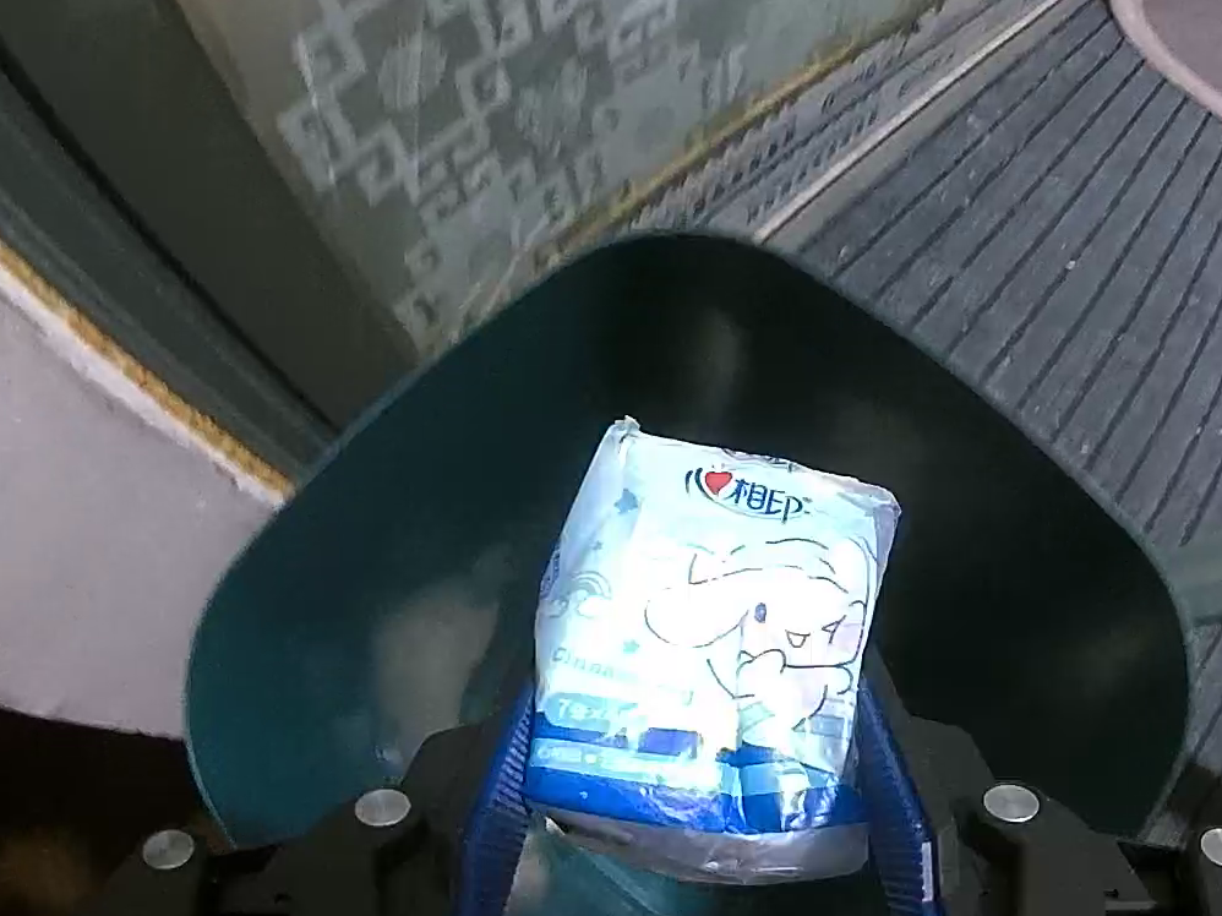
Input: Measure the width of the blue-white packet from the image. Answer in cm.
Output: 4.9
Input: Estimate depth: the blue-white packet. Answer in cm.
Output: 11.4
